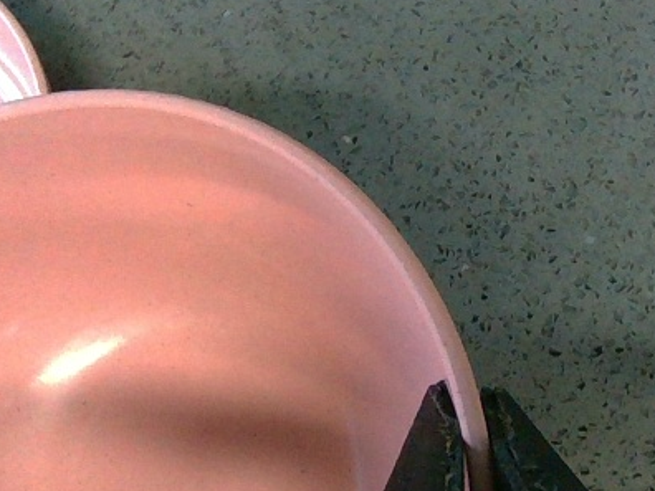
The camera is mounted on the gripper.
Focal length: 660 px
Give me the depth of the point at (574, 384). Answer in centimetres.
16.1 cm
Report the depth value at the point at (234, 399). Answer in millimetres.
141 mm
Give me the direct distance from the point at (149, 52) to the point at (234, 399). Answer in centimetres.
13.8 cm
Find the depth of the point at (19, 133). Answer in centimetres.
11.4 cm
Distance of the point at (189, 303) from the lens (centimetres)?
14.3 cm
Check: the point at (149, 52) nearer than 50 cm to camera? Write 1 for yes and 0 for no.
1
